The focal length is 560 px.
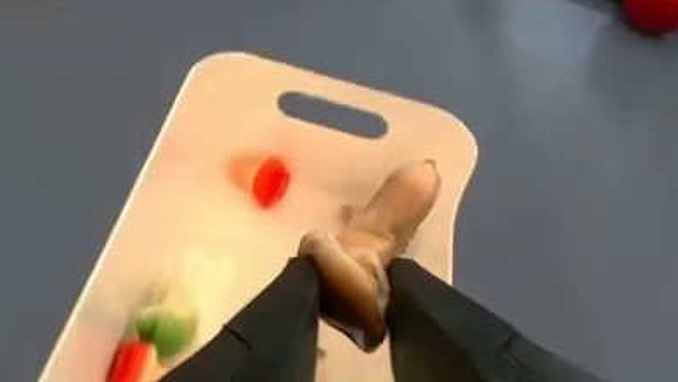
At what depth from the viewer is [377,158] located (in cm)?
30.2

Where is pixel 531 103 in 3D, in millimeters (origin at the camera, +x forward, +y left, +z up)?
(437, -146, 67)

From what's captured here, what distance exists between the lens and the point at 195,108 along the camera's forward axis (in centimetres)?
26.3

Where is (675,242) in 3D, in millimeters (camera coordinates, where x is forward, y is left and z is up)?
(385, -223, -34)

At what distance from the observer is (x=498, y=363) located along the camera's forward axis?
0.07 metres

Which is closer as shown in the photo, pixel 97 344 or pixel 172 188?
pixel 97 344

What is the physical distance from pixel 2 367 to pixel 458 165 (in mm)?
226

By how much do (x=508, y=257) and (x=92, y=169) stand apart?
0.25m

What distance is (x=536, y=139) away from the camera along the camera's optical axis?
413 millimetres

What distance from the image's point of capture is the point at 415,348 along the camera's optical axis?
0.09m

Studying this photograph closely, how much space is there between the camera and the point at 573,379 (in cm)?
6.4

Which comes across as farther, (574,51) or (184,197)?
(574,51)

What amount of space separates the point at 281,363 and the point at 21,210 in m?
0.27

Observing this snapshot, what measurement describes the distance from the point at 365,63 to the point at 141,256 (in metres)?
0.24

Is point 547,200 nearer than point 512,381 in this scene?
No

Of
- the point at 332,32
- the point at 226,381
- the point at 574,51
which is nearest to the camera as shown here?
the point at 226,381

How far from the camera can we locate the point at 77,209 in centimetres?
28.7

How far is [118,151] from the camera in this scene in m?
0.32

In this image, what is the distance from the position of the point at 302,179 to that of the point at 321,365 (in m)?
0.10

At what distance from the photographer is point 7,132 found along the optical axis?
305 millimetres

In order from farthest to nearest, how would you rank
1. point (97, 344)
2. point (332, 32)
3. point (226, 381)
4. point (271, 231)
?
point (332, 32)
point (271, 231)
point (97, 344)
point (226, 381)

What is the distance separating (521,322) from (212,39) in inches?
10.72

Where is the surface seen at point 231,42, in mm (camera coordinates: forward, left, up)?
(395, 77, 105)
